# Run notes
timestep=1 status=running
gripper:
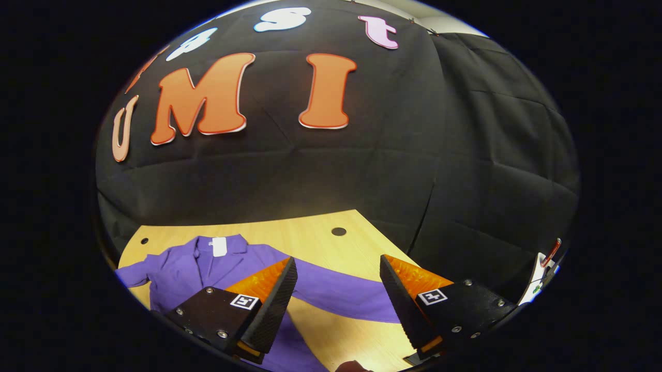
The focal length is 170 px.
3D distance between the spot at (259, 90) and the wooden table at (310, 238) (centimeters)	53
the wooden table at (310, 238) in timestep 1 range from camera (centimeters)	51
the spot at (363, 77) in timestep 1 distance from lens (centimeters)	41
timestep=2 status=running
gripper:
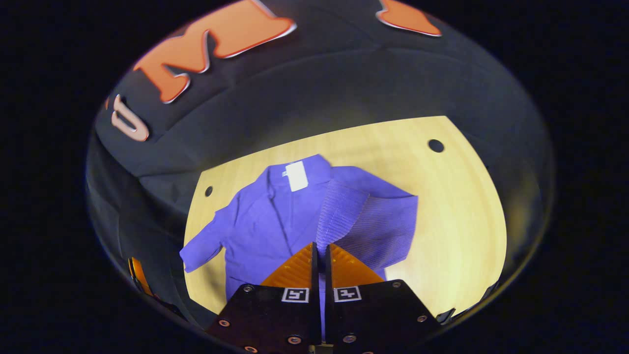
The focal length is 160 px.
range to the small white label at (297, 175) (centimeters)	43
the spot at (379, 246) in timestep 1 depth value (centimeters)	48
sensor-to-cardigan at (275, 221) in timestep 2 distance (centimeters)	38
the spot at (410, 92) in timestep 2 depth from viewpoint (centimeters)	29
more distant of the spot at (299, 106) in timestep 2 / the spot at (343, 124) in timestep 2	spot at (343, 124) in timestep 2
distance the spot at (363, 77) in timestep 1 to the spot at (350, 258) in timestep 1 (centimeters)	63
